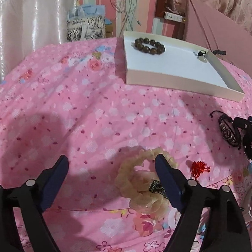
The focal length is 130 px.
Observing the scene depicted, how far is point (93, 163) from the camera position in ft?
0.492

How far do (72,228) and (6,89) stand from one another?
30.3 cm

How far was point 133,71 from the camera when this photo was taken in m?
0.211

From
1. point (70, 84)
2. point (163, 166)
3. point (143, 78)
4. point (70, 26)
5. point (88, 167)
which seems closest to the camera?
point (163, 166)

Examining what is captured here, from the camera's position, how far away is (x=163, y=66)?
28.9cm

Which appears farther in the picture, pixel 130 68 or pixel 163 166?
pixel 130 68

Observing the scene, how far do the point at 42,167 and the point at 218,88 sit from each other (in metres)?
0.350

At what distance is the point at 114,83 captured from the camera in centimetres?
22.0

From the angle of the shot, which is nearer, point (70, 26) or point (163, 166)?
point (163, 166)

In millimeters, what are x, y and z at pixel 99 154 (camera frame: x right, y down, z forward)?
(-32, 35, 157)

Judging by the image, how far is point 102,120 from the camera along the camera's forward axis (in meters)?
0.182

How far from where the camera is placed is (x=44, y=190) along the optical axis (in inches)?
2.38

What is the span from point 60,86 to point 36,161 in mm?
123

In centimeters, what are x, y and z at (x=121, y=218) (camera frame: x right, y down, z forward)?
(-0.2, 10.1, 11.9)

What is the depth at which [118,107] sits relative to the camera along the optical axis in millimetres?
200

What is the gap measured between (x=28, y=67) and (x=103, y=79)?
21.1cm

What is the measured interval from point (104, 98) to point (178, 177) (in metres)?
0.161

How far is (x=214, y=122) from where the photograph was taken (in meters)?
0.210

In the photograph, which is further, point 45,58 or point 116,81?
point 45,58

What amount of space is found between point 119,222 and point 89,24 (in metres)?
0.699

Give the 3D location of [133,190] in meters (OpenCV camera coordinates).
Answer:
(0.010, 0.068, 0.128)

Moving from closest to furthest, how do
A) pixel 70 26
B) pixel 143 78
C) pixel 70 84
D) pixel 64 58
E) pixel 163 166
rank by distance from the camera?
1. pixel 163 166
2. pixel 70 84
3. pixel 143 78
4. pixel 64 58
5. pixel 70 26

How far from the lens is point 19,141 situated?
0.407 feet
